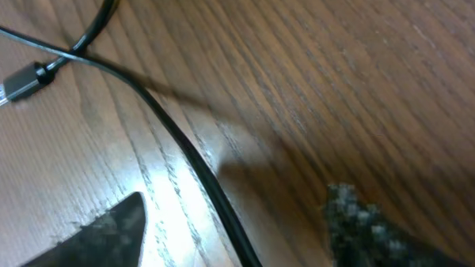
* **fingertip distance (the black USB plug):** 14.9 centimeters
